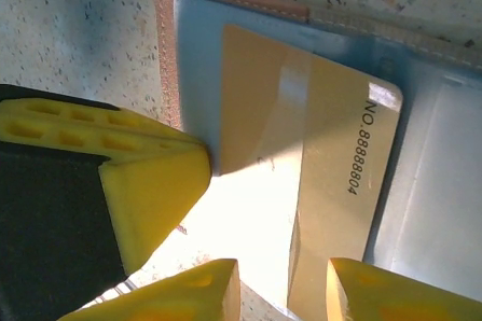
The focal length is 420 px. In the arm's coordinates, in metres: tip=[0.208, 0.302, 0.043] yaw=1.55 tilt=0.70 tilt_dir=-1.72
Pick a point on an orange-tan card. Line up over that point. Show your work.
Orange-tan card: pixel (286, 140)
Going straight down, the gripper lands at: (347, 222)
Offset right in the picture ≈ -0.019 m
Offset up in the picture ≈ 0.019 m
Picture right, in the arm's axes = (cos(yaw), sin(yaw)) = (cos(1.55), sin(1.55)) = (0.021, 1.000)
Picture up, in the arm's axes = (-sin(yaw), cos(yaw)) = (-1.000, 0.021)
Move = offset right × picture right + offset up × picture up = -0.019 × (0.021, 1.000) + 0.019 × (-1.000, 0.021) = (-0.019, -0.019) m
New position = tip + move = (0.208, 0.302) + (-0.019, -0.019) = (0.189, 0.283) m
Length of the move = √((-0.019)² + (-0.019)²) = 0.027 m
Lined up already (within 0.02 m)? 0.027 ≥ 0.02, so no
